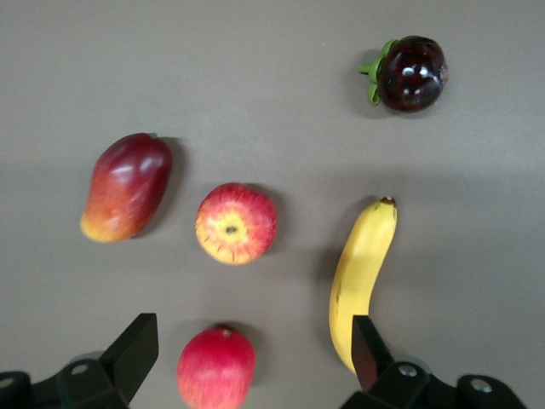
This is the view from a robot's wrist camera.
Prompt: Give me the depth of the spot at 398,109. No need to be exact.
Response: 285 millimeters.

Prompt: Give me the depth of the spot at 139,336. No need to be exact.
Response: 130 millimeters.

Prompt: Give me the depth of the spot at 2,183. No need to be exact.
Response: 368 millimeters.

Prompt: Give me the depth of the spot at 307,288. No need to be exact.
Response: 349 millimeters.

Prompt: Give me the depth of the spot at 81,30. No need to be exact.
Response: 336 millimeters.

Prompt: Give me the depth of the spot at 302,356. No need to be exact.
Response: 360 millimeters.

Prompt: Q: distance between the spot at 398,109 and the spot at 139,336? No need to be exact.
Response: That's roughly 261 millimeters.

